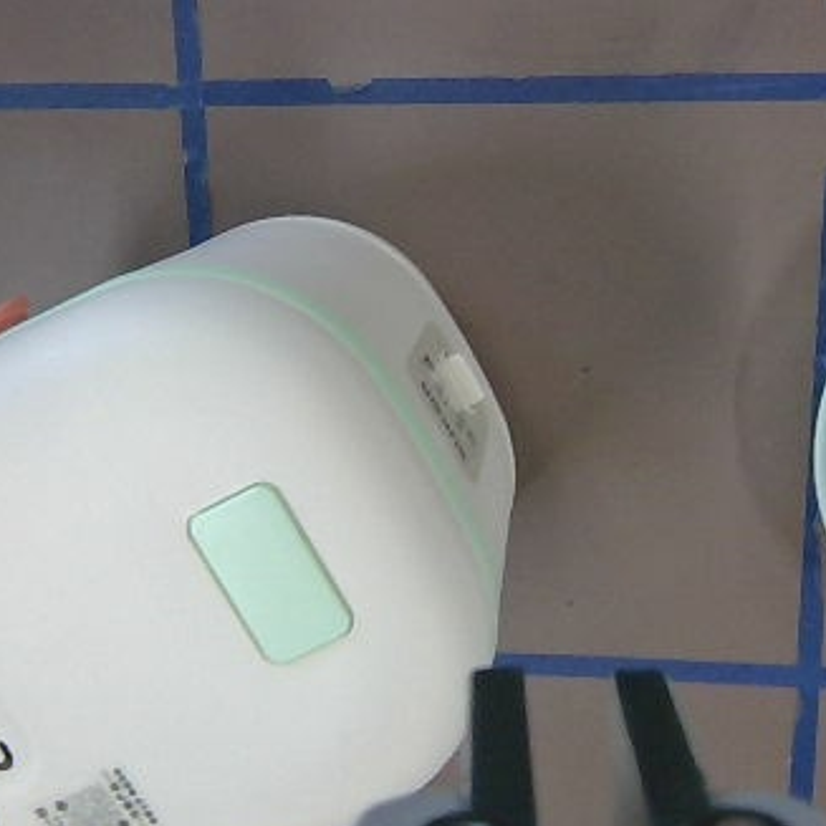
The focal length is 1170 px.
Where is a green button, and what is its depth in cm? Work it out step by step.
Position in the image: (256, 549)
Edges: (227, 501), (315, 648)
Size in pixels = sqrt((315 - 227)^2 + (648 - 501)^2) = 171 px
Actual size ≈ 4.3 cm
Depth = focal length * actual size / size in pixels = 1170 * 4.3 / 171 = 29.4 cm
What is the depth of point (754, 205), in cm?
43.6
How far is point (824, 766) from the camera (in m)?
0.49
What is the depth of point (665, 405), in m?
0.46
